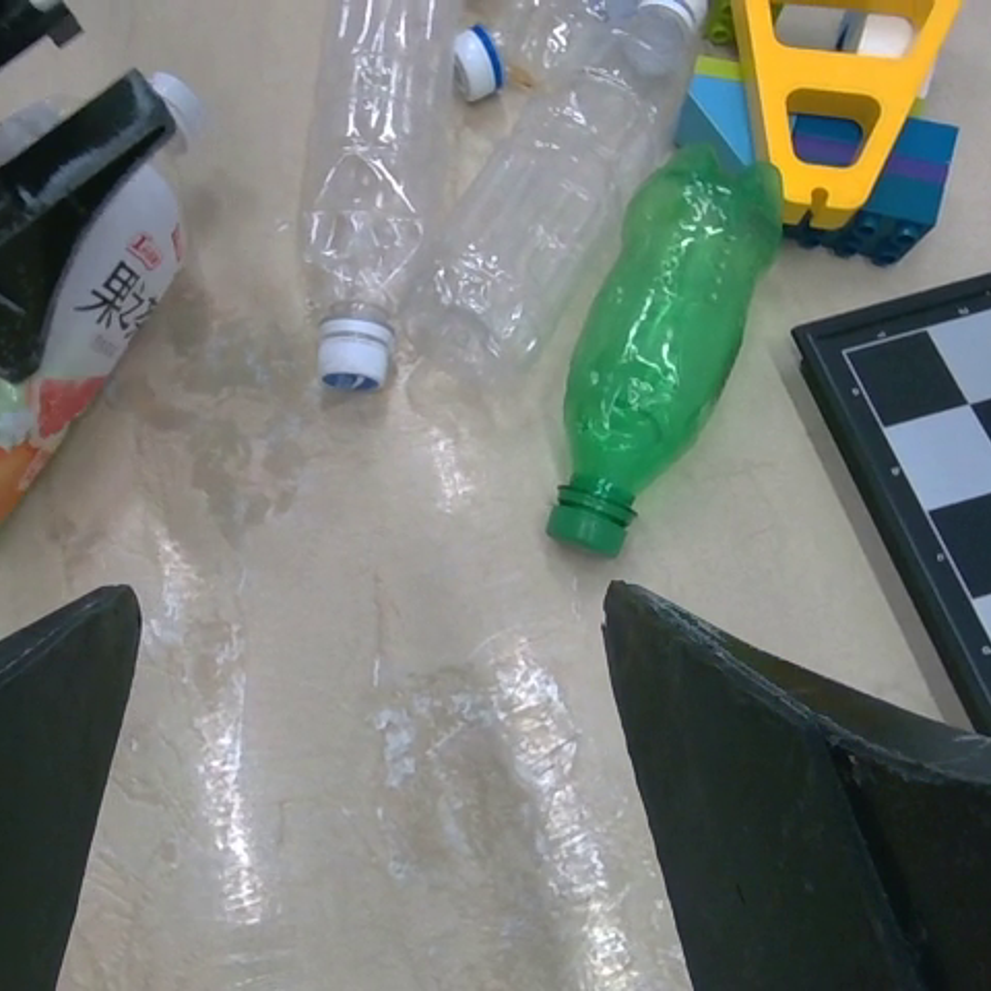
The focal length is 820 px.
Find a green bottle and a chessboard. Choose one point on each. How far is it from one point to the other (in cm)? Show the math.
Green bottle: at (700, 236), depth ≈ 30.3 cm
Chessboard: at (911, 376), depth ≈ 32.0 cm
Difference across the image ≈ 10.4 cm
Depth difference = 32.0 - 30.3 = 1.7 cm
Straight-line distance = √(difference across the image² + depth difference²) = √(10.4² + 1.7²) = 10.5 cm
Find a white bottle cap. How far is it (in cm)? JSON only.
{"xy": [480, 73], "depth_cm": 38.9}
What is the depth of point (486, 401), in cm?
35.6
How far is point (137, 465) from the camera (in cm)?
36.1
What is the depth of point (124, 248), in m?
0.317
